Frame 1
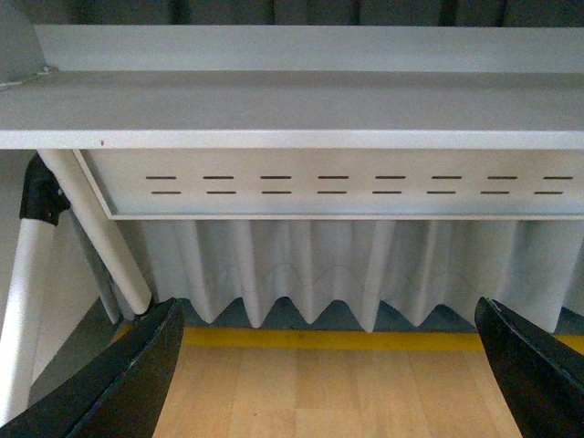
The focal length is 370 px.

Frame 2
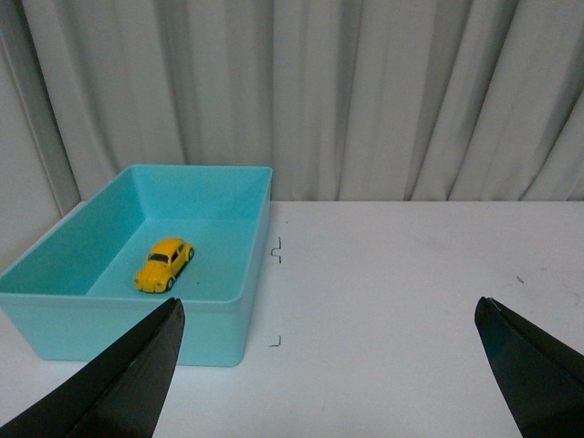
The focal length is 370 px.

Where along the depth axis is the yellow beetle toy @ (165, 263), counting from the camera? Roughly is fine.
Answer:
18 in
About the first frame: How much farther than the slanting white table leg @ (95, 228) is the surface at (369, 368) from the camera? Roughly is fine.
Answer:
6 in
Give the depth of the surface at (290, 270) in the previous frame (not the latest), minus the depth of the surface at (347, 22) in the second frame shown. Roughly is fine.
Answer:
11 in
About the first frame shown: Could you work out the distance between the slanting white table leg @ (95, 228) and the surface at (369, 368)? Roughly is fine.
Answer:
22 in
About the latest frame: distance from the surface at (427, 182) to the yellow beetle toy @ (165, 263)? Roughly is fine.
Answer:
18 in
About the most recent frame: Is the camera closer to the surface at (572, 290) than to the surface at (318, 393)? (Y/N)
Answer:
N
